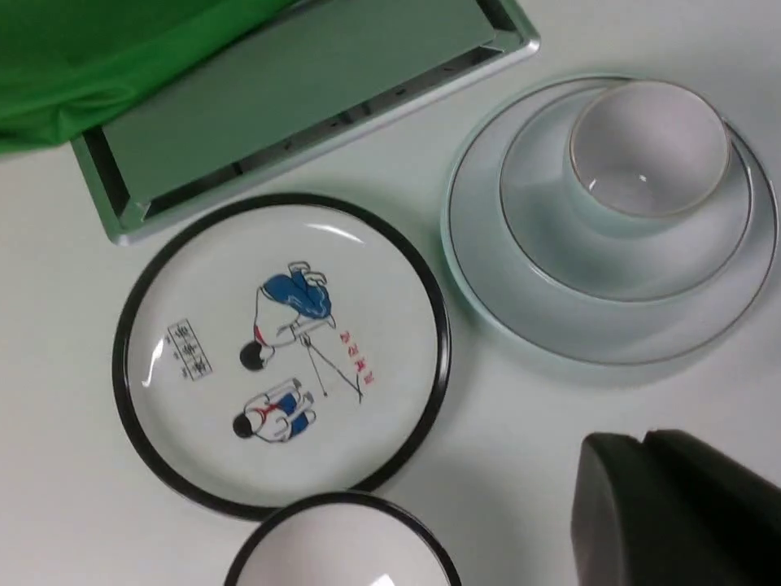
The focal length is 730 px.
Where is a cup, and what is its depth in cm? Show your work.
Position in the image: (648, 141)
Edge pixels: (643, 227), (652, 80)
Size in pixels = sqrt((652 - 643)^2 + (227 - 80)^2) = 147 px
True size ≈ 7.1 cm
Distance from the camera = focal length * true size / size in pixels = 730 * 7.1 / 147 = 35.3 cm
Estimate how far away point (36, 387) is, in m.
0.43
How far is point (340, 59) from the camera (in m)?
0.47
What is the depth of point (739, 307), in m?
0.39
